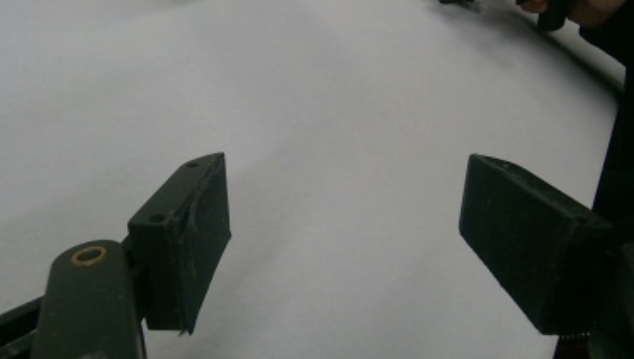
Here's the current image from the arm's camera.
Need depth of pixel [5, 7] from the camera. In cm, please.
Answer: 16.8cm.
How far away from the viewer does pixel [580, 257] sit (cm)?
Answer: 7.1cm.
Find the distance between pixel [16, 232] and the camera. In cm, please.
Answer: 12.8cm.
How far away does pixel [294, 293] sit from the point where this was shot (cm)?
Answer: 15.8cm.
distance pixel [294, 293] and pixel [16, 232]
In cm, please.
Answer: 10.7cm.
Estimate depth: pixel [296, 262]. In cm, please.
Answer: 16.5cm.
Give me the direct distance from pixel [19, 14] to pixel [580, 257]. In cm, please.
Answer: 23.5cm.
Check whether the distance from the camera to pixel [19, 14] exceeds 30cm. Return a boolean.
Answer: False
